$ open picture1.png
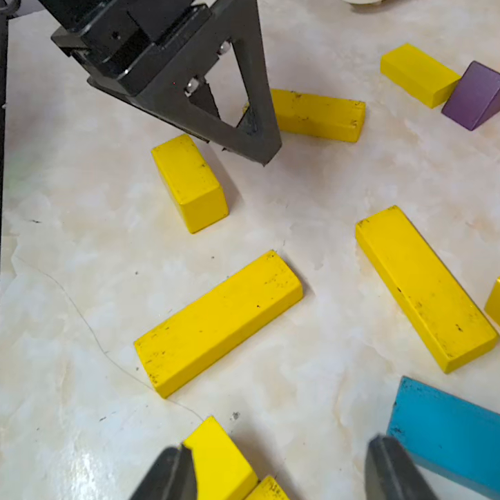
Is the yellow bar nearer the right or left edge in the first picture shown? Right.
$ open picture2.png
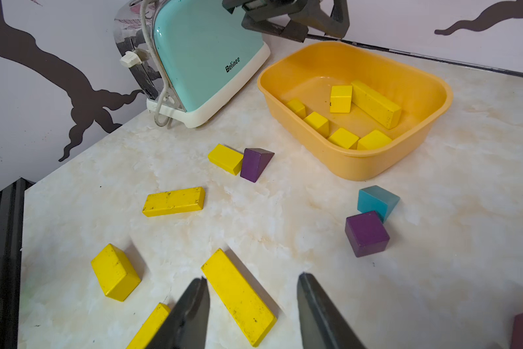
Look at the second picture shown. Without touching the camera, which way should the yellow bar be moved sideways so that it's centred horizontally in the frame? Right.
